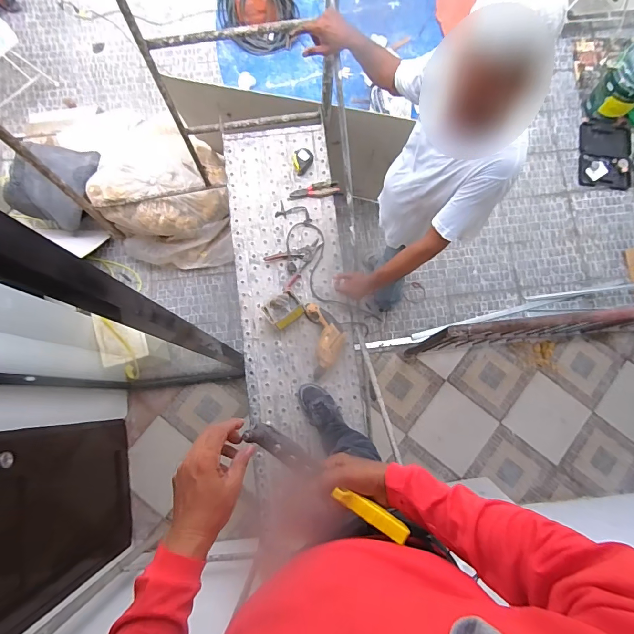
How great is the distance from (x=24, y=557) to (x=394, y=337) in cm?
223.3

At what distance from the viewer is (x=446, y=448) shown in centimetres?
231.8

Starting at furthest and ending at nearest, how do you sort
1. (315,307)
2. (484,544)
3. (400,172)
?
1. (315,307)
2. (400,172)
3. (484,544)

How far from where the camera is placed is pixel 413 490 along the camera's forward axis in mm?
465

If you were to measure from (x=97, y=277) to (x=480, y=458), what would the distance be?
2424 mm

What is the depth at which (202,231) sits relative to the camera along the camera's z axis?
2.47 m

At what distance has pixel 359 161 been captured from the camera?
2.19 meters

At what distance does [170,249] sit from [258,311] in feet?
4.42

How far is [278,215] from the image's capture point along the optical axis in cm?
160.3

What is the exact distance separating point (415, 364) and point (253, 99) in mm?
1821

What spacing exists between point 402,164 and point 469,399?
1.67 metres

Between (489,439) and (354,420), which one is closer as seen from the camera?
(354,420)

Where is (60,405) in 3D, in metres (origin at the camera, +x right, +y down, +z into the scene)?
(-1.223, 0.427, 1.808)

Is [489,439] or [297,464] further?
[489,439]

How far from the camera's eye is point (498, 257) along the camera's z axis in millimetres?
2628

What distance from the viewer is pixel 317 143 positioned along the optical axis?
1682 millimetres

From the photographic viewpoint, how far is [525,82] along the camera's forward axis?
88.3 centimetres

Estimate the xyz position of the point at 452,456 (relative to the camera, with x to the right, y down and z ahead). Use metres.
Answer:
(0.856, 0.882, 2.312)

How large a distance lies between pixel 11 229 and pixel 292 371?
111.5 centimetres

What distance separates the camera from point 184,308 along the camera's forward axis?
257.4 cm

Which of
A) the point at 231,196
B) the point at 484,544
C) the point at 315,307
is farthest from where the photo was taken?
the point at 231,196

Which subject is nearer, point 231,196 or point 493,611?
point 493,611

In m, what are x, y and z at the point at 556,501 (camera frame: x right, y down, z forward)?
(1.519, 1.170, 2.296)
